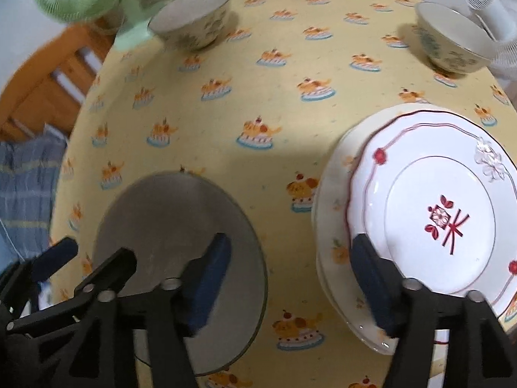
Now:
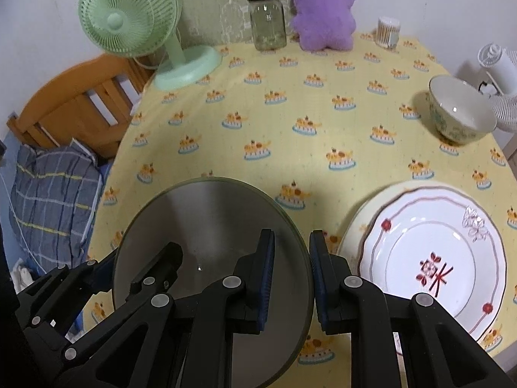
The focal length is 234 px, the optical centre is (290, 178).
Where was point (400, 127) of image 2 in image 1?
[386, 56]
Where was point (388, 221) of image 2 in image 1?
[381, 151]
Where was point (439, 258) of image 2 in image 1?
[451, 203]
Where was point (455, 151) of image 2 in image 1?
[451, 83]
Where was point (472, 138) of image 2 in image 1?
[473, 66]
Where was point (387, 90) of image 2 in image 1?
[368, 21]
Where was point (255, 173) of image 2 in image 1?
[212, 113]
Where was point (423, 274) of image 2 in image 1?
[433, 223]
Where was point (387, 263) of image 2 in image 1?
[385, 208]
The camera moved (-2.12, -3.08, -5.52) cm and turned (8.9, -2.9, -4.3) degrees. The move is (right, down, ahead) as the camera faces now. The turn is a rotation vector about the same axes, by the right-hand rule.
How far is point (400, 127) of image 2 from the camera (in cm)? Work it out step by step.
Match in image 1: (386, 56)
Lens distortion: too large to triangulate
Depth by eye ≈ 32.7 cm
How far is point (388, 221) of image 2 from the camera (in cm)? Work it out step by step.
Match in image 1: (381, 151)
Lens distortion: too large to triangulate
Depth by eye ≈ 20.7 cm
